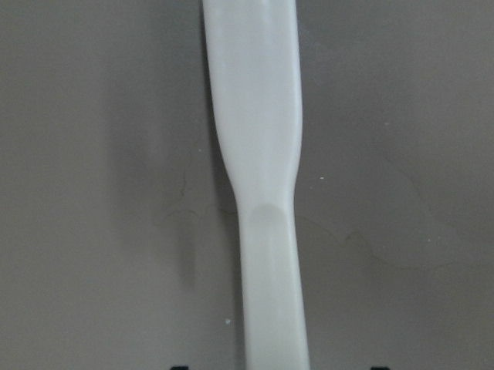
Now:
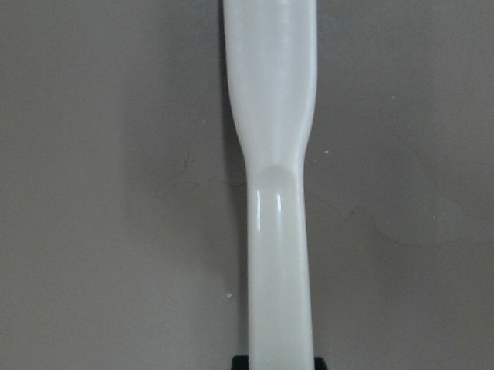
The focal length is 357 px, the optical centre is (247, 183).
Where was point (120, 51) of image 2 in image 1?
[114, 81]
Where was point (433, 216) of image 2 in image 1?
[428, 240]
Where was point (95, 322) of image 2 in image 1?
[95, 351]
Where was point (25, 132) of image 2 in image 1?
[20, 163]
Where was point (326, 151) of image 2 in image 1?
[322, 177]
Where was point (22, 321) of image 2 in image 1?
[22, 352]
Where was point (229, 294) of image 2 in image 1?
[228, 320]
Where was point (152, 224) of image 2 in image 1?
[150, 253]
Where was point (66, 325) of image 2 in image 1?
[66, 355]
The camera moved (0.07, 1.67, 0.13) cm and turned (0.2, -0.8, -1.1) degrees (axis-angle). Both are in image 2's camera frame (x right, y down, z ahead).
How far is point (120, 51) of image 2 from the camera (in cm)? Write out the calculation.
Match in image 1: (114, 81)
Lens distortion: small
Corrected for the turn = (114, 81) rotated by (-0.2, 0.8, 1.1) degrees = (122, 80)
Shift in y = 80 - 51 = 29 px
Pixels from centre = 80 - 183 = -103 px
Depth = (focal length * move down - pixels from centre * move ahead) / shift = (357 * 1.67 - (-103) * 0.13) / 29 = (596.19 - (-13.39)) / 29 = 609.58 / 29 = 21.0 cm
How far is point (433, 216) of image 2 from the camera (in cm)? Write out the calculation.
Match in image 1: (428, 240)
Lens distortion: small
Corrected for the turn = (428, 240) rotated by (-0.2, 0.8, 1.1) degrees = (433, 245)
Shift in y = 245 - 216 = 29 px
Pixels from centre = 245 - 183 = 62 px
Depth = (focal length * move down - pixels from centre * move ahead) / shift = (357 * 1.67 - 62 * 0.13) / 29 = (596.19 - 8.06) / 29 = 588.13 / 29 = 20.3 cm
